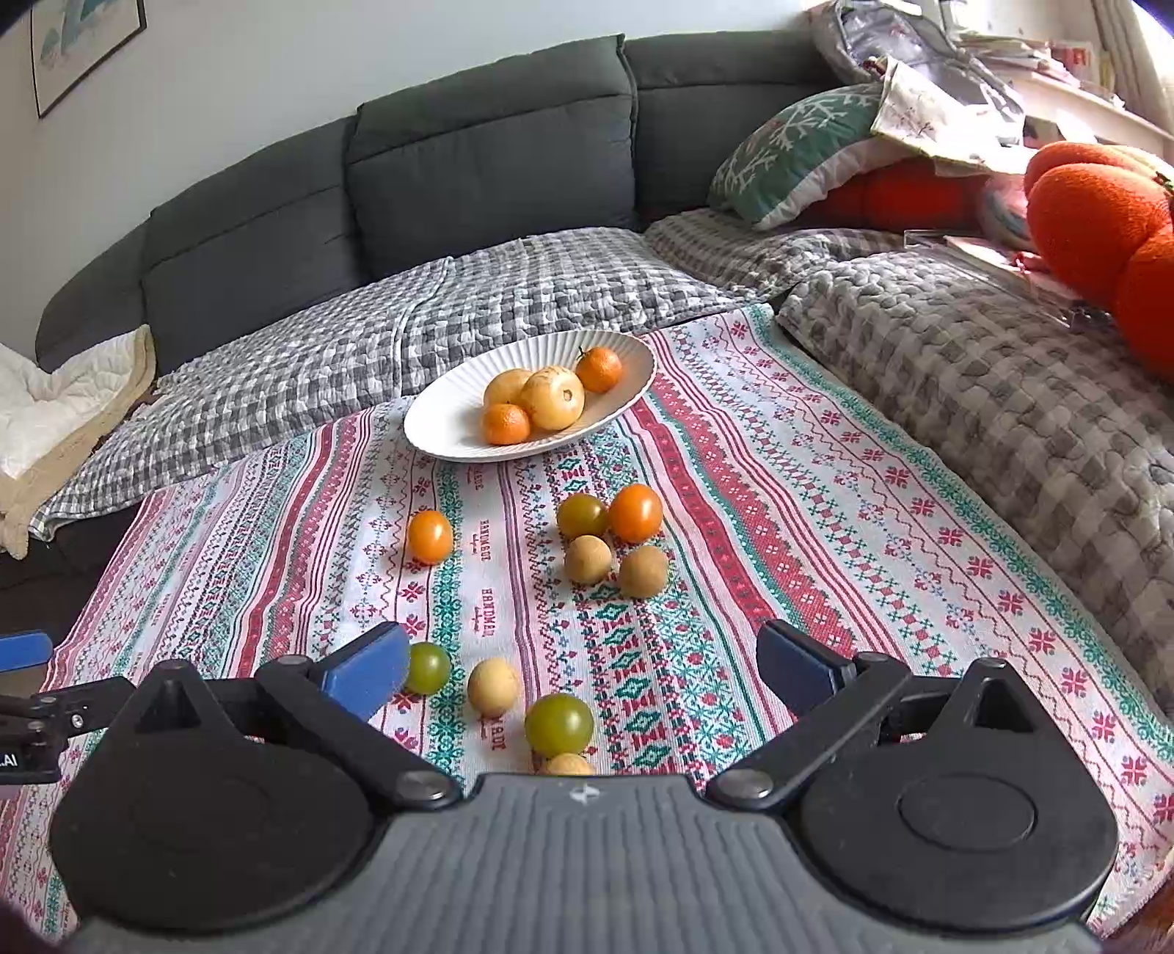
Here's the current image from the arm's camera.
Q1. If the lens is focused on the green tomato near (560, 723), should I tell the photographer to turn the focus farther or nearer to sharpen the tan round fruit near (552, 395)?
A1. farther

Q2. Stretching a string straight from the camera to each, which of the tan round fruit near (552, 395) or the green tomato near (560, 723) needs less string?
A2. the green tomato

